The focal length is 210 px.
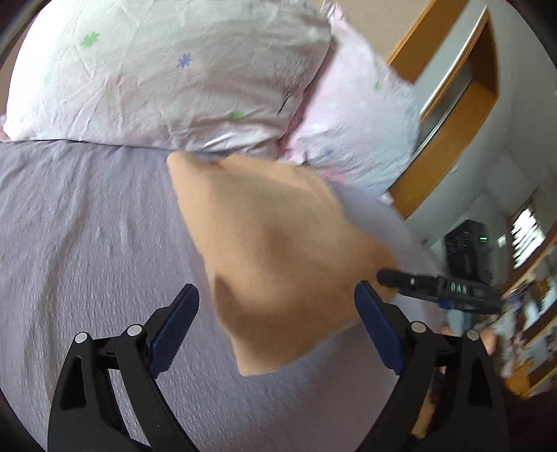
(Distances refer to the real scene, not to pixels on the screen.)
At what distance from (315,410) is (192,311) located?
0.421ft

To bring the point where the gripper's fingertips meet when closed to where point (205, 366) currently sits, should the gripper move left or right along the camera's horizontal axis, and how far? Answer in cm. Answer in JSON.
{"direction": "left", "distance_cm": 4.7}

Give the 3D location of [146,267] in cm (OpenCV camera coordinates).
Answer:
(-10.2, 3.2, 14.6)

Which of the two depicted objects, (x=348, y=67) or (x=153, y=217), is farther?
(x=348, y=67)

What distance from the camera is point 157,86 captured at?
0.199 metres

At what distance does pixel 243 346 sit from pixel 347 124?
1.513 ft

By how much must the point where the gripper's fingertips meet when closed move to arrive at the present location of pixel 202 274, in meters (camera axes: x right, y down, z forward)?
(-0.061, 0.005, 0.040)

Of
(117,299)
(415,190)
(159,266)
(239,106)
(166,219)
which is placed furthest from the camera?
(415,190)

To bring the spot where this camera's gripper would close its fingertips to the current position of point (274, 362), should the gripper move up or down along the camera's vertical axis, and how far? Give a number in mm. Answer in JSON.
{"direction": "down", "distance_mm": 45}

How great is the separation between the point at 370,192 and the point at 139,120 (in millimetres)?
618

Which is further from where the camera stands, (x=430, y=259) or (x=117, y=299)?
(x=430, y=259)

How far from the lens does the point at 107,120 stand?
189 millimetres

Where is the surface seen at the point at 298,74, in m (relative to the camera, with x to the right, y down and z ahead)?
(0.042, -0.279, 0.321)

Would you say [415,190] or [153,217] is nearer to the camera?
[153,217]

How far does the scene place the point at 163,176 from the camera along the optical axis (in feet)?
0.759

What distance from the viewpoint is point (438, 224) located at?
77.45 inches

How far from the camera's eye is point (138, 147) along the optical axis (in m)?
0.248

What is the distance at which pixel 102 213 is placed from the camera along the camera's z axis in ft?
0.499

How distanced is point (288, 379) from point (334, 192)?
1.372 ft

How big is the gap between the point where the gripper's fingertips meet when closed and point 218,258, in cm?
5.1

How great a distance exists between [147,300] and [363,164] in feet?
1.785

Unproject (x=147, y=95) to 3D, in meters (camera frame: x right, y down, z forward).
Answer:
(-0.163, -0.167, 0.199)

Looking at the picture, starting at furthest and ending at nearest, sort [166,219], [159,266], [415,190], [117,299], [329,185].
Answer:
[415,190]
[329,185]
[166,219]
[159,266]
[117,299]

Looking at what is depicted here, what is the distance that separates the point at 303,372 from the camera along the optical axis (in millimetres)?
146

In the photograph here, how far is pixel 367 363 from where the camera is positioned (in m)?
0.178

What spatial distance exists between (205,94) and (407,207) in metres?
1.882

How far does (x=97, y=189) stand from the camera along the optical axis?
16.6 centimetres
